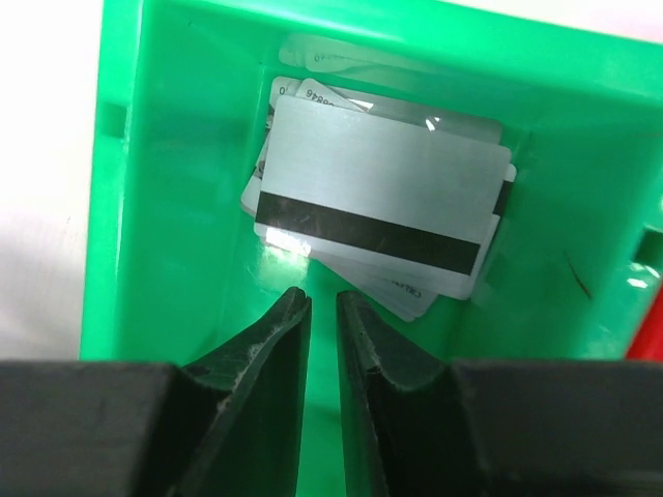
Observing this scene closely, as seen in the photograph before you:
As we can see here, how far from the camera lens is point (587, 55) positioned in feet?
0.27

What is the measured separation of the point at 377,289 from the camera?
16.2 centimetres

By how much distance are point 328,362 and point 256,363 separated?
110mm

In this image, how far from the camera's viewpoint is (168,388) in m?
0.03

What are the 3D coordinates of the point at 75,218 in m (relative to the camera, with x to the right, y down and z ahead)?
(-0.113, -0.012, 0.180)

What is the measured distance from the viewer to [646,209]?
0.09 metres

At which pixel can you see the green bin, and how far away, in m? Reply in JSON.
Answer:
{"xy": [145, 207], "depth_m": 0.103}

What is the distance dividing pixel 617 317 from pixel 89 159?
195 millimetres

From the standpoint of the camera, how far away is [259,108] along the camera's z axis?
15.2 cm

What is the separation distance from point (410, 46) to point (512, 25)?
0.02 metres

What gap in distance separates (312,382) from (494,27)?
15.4cm

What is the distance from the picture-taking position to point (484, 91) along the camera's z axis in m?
0.10

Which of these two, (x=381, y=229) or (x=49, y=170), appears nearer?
(x=381, y=229)

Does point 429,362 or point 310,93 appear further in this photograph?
point 310,93

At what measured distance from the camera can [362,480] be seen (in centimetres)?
7.5

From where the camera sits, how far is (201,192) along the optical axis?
129 mm

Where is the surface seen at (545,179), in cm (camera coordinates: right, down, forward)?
(6.8, -2.1, 12.7)

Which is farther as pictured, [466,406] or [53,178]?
[53,178]
